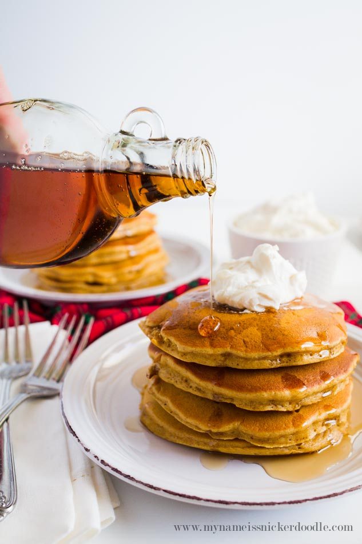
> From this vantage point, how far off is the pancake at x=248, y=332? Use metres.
The camera is 0.446 metres from the pancake at x=248, y=332.
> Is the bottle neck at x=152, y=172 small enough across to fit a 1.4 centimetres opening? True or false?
false
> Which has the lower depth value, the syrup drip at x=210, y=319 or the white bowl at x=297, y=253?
Closer: the syrup drip
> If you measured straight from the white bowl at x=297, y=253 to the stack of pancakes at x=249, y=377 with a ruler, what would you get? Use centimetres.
I'd say 24.6 centimetres.
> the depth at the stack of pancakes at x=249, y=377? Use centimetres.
Approximately 44.2 centimetres.
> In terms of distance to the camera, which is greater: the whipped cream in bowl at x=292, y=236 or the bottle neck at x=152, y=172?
The more distant is the whipped cream in bowl.
